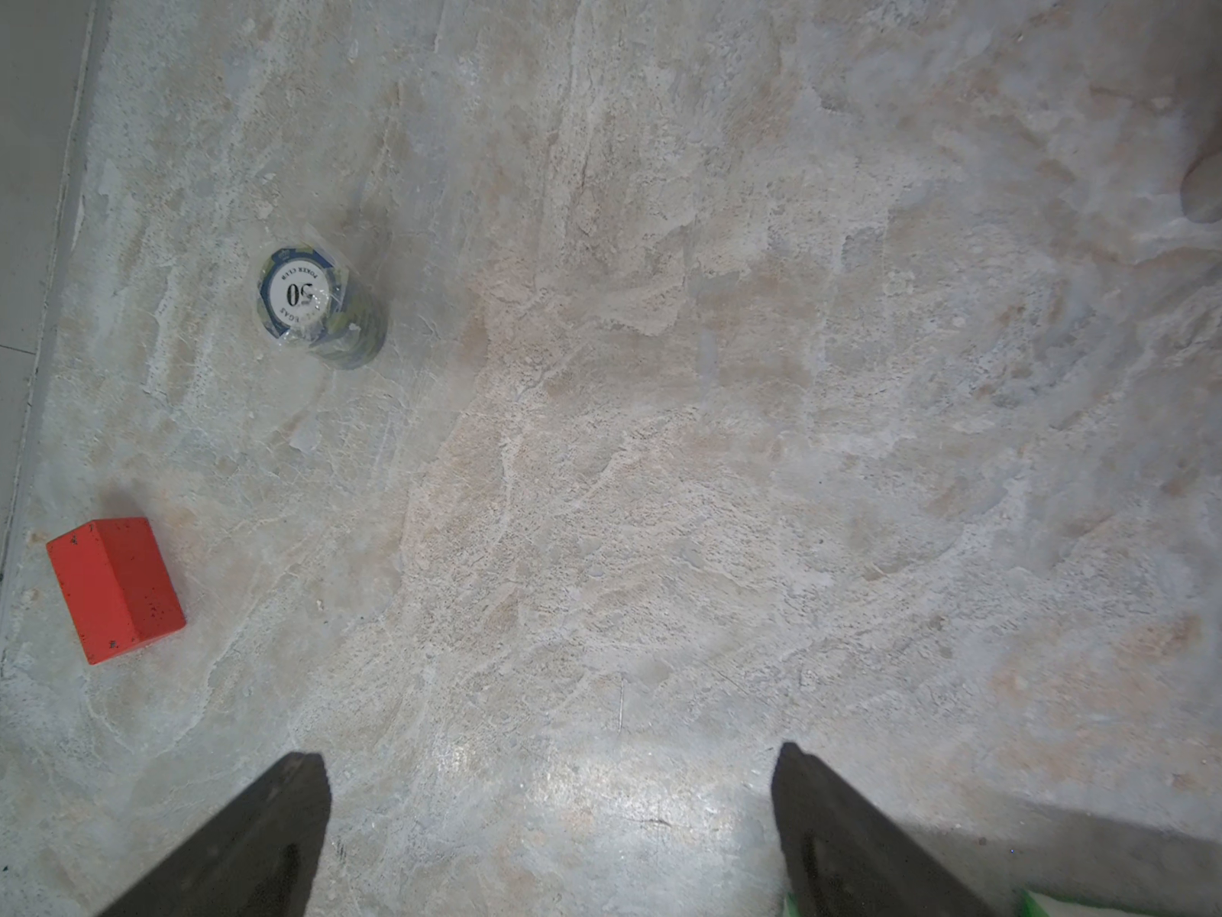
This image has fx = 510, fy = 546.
| the red block real-world length (mm) | 58 |
